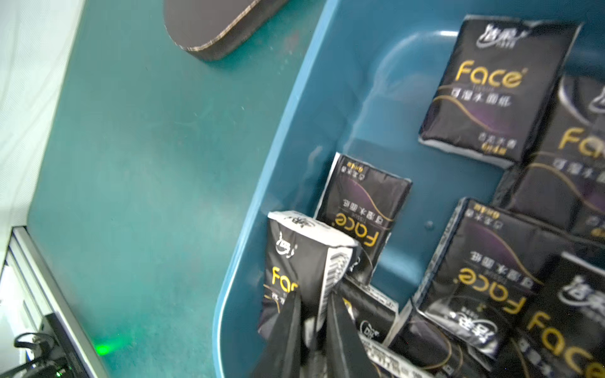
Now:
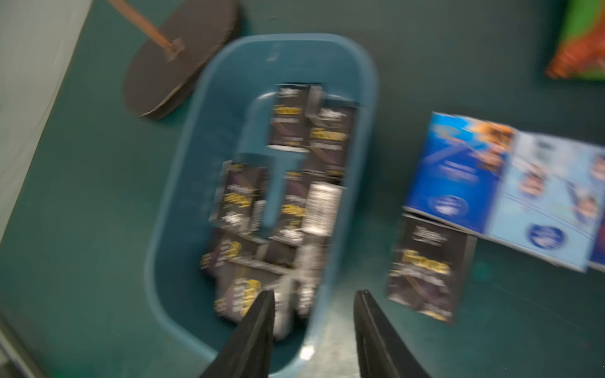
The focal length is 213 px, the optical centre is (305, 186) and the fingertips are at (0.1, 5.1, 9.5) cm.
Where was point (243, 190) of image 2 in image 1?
[364, 216]
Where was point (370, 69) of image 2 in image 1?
out of view
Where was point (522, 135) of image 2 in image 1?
out of view
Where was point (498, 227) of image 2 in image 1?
out of view
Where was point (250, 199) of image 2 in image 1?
[374, 234]
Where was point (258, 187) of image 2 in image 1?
[392, 216]
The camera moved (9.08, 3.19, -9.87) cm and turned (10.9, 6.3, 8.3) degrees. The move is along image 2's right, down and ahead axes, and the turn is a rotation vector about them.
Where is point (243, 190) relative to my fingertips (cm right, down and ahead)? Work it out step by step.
Same point in image 1: (364, 216)
Lens distortion: small
Without the rotation = (364, 216) rotated by (-10.9, -6.3, -8.3) degrees = (348, 250)
Shift in x = 348 - 243 = 105 px
Pixels from centre = 348 - 305 = 43 px
Depth = (focal length * move right - pixels from centre * move ahead) / shift = (213 * 9.08 - 43 * (-9.87)) / 105 = (1934.04 - (-424.41)) / 105 = 2358.45 / 105 = 22.5 cm
Right of the camera = (x - centre x) * depth / focal length = (243 - 305) * 22.5 / 213 = -6.5 cm
Down from the camera = (y - centre y) * depth / focal length = (190 - 186) * 22.5 / 213 = 0.4 cm
Offset = (right, down, depth) - fingertips = (-6.5, 0.4, 22.5) - (0.1, 5.1, 9.5) = (-6.6, -4.7, 13.0) cm
Between the fingers? no
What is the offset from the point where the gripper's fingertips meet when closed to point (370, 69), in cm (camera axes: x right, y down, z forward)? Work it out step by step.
Same point in image 1: out of view, so can't triangulate
Depth by eye: about 15.2 cm
Right of the camera: about 4.6 cm
Down from the camera: about -7.8 cm
Offset = (right, down, depth) - fingertips = (4.6, -7.8, 15.2) - (0.1, 5.1, 9.5) = (4.5, -12.9, 5.7) cm
Between the fingers? no
